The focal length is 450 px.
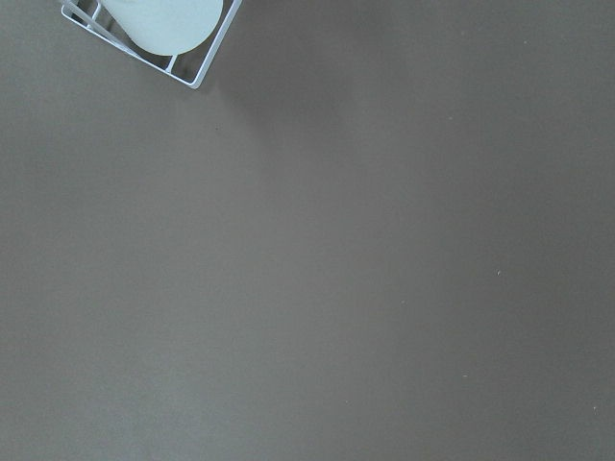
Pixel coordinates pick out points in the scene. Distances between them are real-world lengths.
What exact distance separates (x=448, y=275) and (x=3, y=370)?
0.432 metres

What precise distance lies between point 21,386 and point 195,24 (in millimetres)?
375

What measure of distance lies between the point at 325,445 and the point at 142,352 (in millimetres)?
195

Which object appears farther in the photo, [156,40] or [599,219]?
[599,219]

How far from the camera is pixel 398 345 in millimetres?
415

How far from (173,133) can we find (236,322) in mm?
183

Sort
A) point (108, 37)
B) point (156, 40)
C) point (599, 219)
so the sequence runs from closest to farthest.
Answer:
point (156, 40) < point (108, 37) < point (599, 219)

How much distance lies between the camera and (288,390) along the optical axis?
0.422 meters

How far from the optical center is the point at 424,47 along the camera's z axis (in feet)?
1.287

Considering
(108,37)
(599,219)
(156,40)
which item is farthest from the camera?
(599,219)

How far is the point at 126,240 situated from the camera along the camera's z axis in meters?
0.413

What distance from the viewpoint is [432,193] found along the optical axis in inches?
15.86

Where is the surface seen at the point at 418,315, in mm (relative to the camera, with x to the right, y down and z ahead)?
(103, 77, 412)

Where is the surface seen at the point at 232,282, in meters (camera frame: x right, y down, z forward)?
(-0.070, 0.047, 0.414)

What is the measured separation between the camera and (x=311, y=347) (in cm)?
41.8

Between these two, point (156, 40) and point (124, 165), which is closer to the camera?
point (156, 40)

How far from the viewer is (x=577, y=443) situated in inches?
16.50

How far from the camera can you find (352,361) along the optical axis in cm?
41.8

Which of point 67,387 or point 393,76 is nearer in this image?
point 393,76

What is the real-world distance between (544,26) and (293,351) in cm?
36.8

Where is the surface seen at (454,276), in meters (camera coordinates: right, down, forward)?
(0.134, 0.040, 0.408)

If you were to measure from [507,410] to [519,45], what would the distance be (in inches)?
13.11

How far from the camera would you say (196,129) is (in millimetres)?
403
